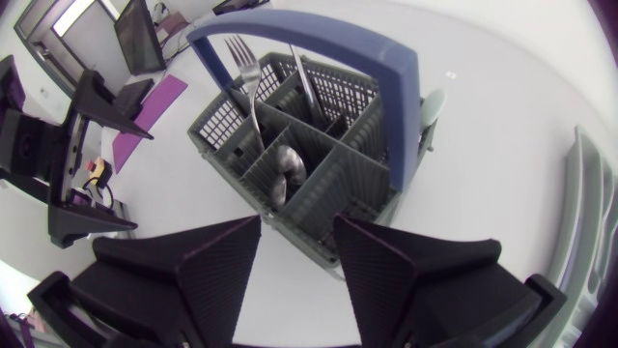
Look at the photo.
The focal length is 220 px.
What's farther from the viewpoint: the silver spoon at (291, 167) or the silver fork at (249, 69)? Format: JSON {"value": "silver fork"}
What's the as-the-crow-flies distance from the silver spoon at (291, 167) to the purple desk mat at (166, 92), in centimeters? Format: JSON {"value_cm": 65.7}
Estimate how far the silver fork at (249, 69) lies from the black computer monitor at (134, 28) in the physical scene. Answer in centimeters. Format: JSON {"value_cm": 93.9}
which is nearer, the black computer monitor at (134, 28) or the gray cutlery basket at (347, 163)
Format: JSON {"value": "gray cutlery basket"}
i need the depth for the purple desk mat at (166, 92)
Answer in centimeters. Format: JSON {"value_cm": 59.2}
